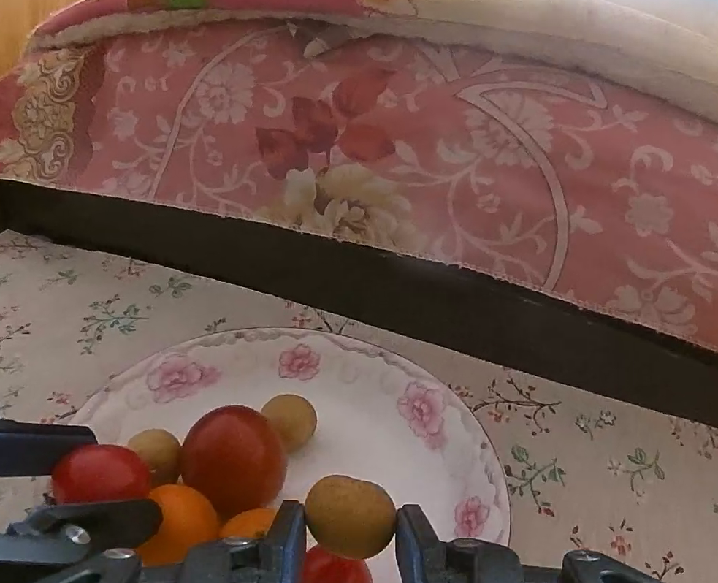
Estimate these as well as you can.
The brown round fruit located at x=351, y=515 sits 13 centimetres from the camera.
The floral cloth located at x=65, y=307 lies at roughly 32 centimetres from the camera.
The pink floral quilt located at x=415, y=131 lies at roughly 27 centimetres from the camera.
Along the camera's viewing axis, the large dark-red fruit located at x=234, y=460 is 19 centimetres out.
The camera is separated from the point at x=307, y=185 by 30 centimetres.
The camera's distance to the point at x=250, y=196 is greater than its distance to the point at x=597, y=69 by 7 centimetres.
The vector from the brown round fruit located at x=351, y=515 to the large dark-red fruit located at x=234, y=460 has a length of 8 centimetres.
